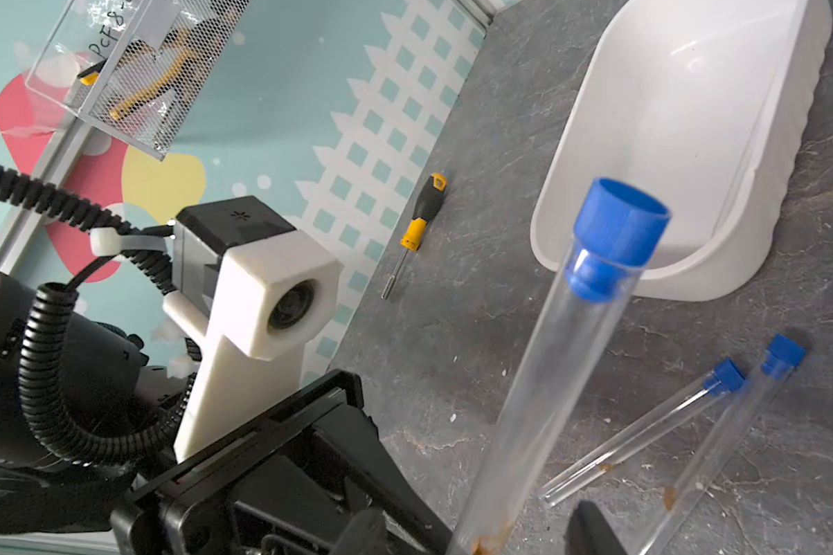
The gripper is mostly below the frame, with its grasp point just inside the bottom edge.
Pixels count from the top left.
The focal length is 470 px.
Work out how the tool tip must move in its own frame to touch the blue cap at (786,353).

0.171 m right, 0.057 m down, 0.148 m forward

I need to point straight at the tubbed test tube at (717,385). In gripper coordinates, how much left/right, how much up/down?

0.144 m right, 0.084 m down

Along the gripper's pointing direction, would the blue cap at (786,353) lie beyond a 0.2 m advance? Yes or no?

no

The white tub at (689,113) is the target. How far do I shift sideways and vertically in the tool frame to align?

0.177 m right, 0.033 m up

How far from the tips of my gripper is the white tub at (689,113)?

0.381 m

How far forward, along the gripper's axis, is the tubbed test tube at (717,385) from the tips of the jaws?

0.157 m

